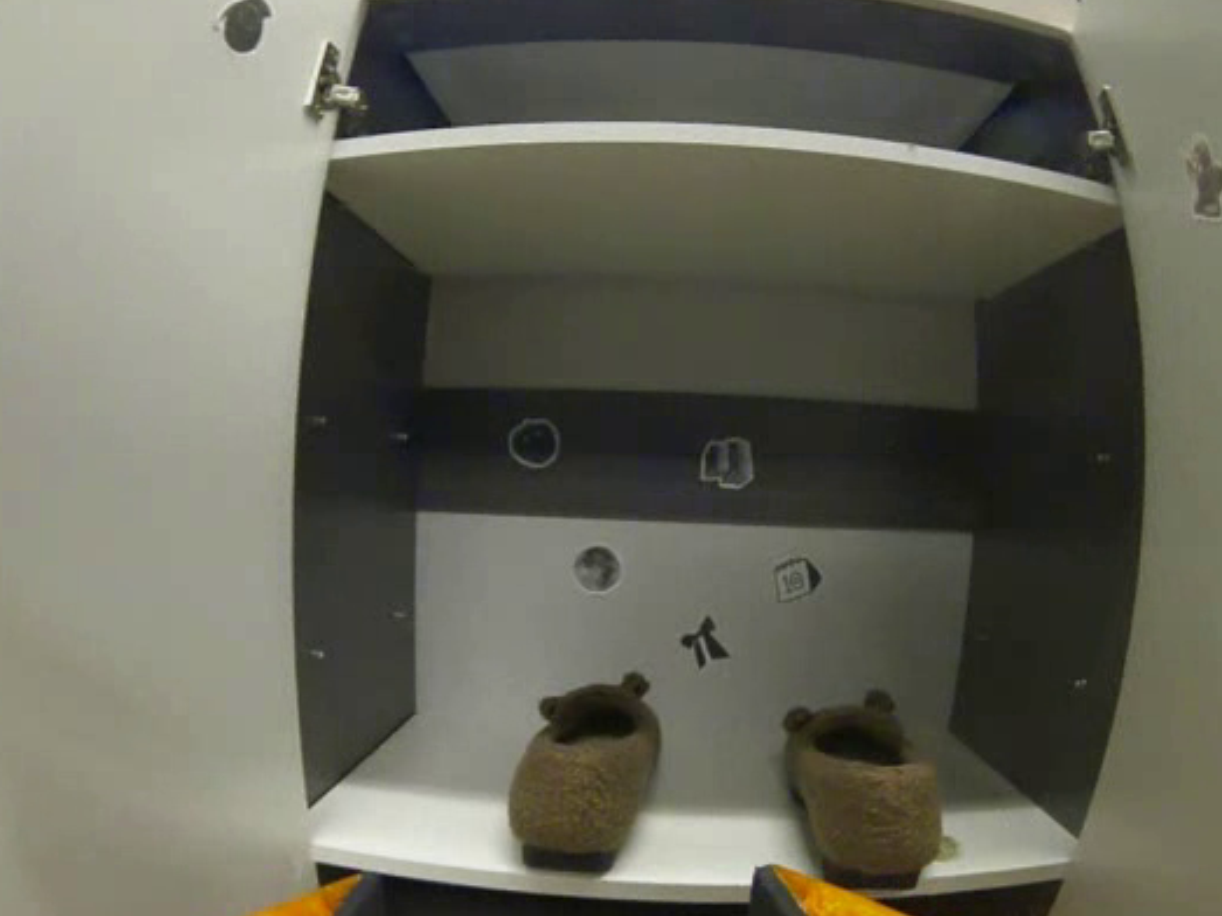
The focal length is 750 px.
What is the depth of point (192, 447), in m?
0.294
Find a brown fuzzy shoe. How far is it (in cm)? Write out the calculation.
Location: (585, 772)
Endpoints: (526, 749), (643, 790)
Size in the image = sqrt((643 - 526)^2 + (790 - 749)^2) = 124 px
Physical size: about 7.3 cm
Depth = focal length * physical size / size in the image = 750 * 7.3 / 124 = 44.2 cm
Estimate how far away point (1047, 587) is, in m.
0.474
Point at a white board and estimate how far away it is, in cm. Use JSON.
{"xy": [54, 561], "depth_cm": 21.5}
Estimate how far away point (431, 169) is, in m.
0.379
